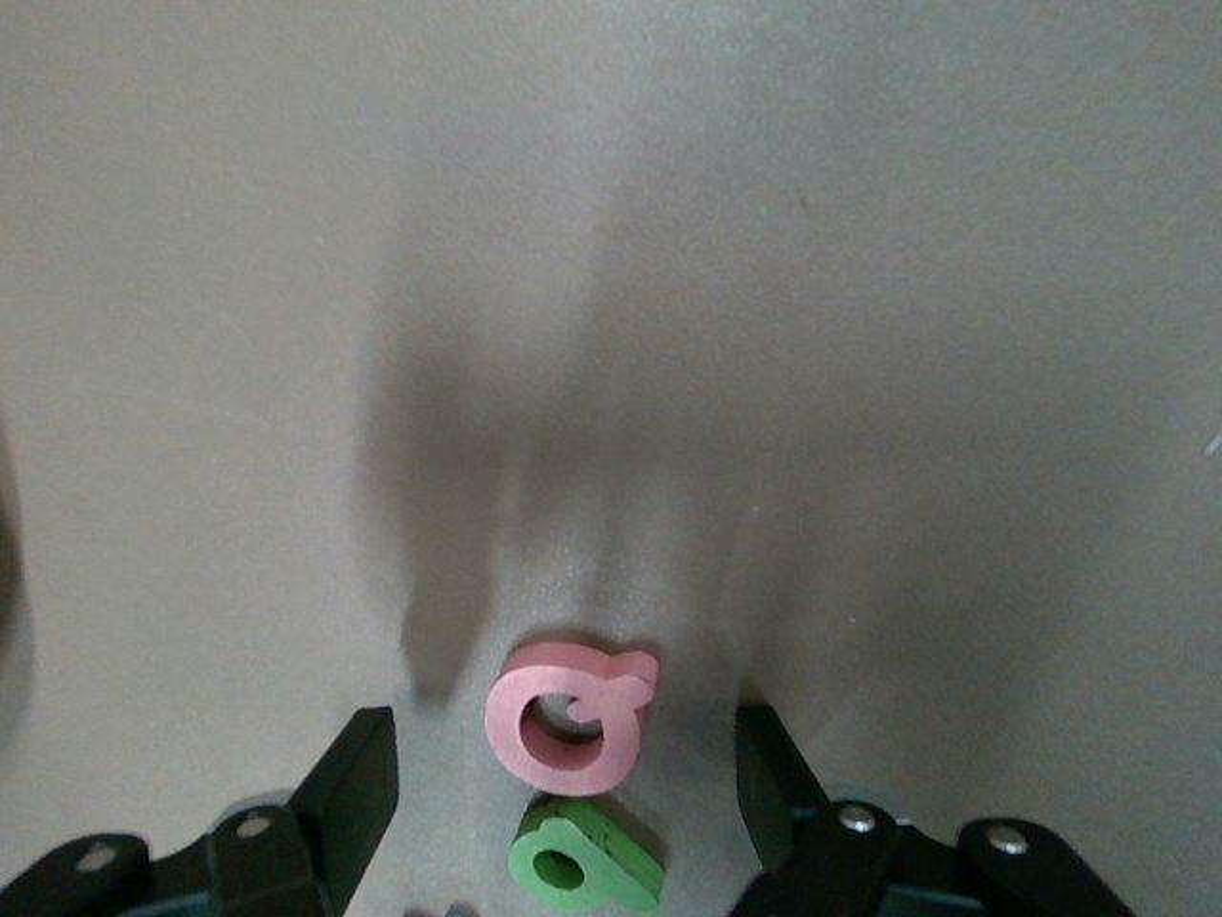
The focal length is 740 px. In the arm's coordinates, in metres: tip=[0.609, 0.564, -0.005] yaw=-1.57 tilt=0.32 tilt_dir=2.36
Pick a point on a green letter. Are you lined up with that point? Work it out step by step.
Green letter: pixel (587, 856)
Going straight down, the gripper lands at: (566, 730)
Error right in the picture ≈ 0.008 m
Error up in the picture ≈ -0.020 m
Picture right, in the arm's axes = (cos(yaw), sin(yaw)) = (cos(-1.57), sin(-1.57)) = (0.001, -1.000)
Picture up, in the arm's axes = (-sin(yaw), cos(yaw)) = (1.000, 0.001)
Move = error right × picture right + error up × picture up = 0.008 × (0.001, -1.000) + (-0.020) × (1.000, 0.001) = (-0.020, -0.008) m
New position = tip + move = (0.609, 0.564) + (-0.020, -0.008) = (0.589, 0.556) m
Length of the move = √((-0.020)² + (-0.008)²) = 0.022 m
Lined up (within 0.02 m)? 0.022 ≥ 0.02, so no
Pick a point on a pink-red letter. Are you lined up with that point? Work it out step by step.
Pink-red letter: pixel (568, 717)
Going straight down, the gripper lands at: (566, 730)
Error right in the picture ≈ 0.003 m
Error up in the picture ≈ 0.010 m
Picture right, in the arm's axes = (cos(yaw), sin(yaw)) = (cos(-1.57), sin(-1.57)) = (0.001, -1.000)
Picture up, in the arm's axes = (-sin(yaw), cos(yaw)) = (1.000, 0.001)
Move = error right × picture right + error up × picture up = 0.003 × (0.001, -1.000) + 0.010 × (1.000, 0.001) = (0.010, -0.003) m
New position = tip + move = (0.609, 0.564) + (0.010, -0.003) = (0.619, 0.561) m
Length of the move = √(0.010² + (-0.003)²) = 0.010 m
Lined up (within 0.02 m)? 0.010 < 0.02, so yes
